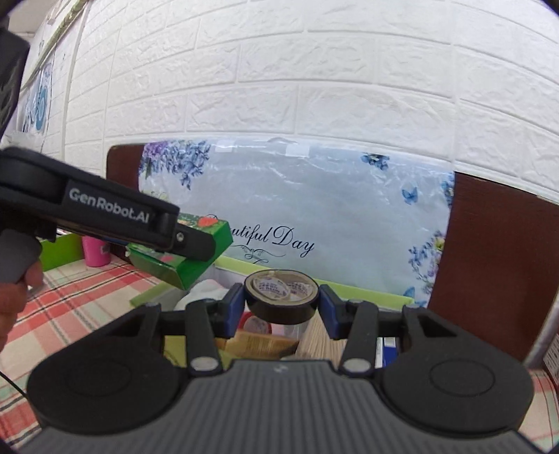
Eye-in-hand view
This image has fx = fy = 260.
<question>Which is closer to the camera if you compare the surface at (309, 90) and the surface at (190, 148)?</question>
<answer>The surface at (309, 90) is in front.</answer>
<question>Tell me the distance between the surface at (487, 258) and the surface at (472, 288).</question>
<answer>They're about 41 millimetres apart.</answer>
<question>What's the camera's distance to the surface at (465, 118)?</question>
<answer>Estimated at 229 millimetres.</answer>
